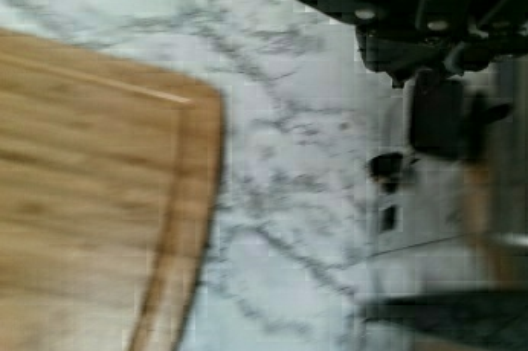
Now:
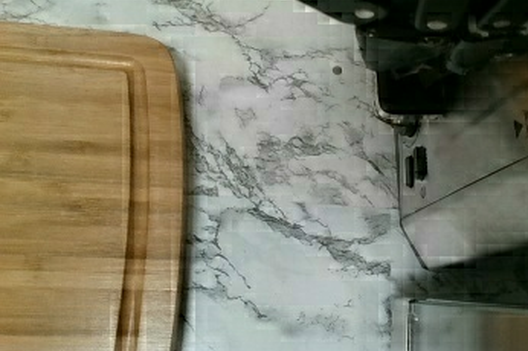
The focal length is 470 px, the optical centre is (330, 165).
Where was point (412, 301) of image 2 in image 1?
[368, 319]
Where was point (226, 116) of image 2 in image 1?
[250, 151]
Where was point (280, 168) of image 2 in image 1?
[284, 199]
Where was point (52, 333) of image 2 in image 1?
[95, 300]
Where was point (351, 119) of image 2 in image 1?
[347, 168]
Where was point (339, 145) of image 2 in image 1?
[333, 187]
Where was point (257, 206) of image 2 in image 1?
[262, 226]
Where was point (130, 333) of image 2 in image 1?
[152, 309]
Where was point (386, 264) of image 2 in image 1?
[353, 288]
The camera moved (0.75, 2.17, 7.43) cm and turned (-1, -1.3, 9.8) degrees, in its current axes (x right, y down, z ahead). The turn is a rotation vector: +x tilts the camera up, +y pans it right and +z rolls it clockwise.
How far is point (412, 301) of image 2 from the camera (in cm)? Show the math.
Same point in image 1: (368, 319)
Lens distortion: small
Without the rotation = (368, 319) rotated by (1, 1.3, -9.8) degrees = (403, 301)
Parallax in x = 403 - 412 = -9 px, too small to triangulate
Depth ~ 20.5 cm
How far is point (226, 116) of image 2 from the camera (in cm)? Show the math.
Same point in image 1: (250, 151)
Lens distortion: small
Without the rotation = (250, 151) rotated by (1, 1.3, -9.8) degrees = (259, 156)
Parallax in y = 156 - 116 = 40 px
Pixels from centre = 156 - 165 = -9 px
Depth = (focal length * move down - pixels from centre * move ahead) / parallax = (470 * 2.17 - (-9) * 7.43) / 40 = (1019.9 - (-66.87)) / 40 = 1086.77 / 40 = 27.2 cm
